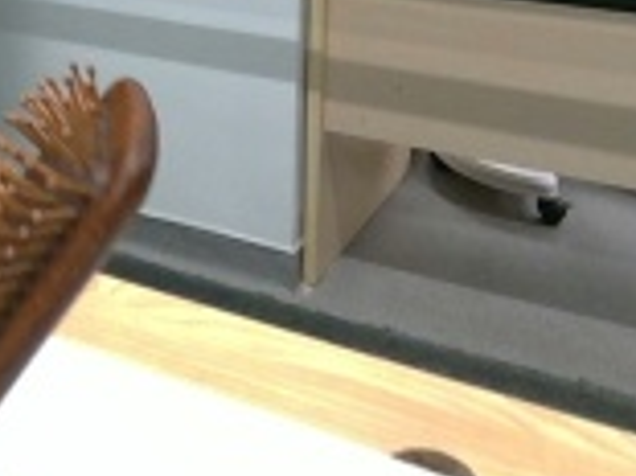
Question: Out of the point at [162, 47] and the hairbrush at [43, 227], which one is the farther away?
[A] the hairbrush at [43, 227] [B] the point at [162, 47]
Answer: B

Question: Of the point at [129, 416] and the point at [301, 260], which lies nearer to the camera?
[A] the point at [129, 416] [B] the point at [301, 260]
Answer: A

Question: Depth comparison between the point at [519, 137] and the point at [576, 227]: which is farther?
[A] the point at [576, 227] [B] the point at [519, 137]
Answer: A

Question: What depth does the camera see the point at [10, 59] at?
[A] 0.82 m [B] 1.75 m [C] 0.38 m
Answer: B

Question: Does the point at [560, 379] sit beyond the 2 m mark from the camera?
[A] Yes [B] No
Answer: B

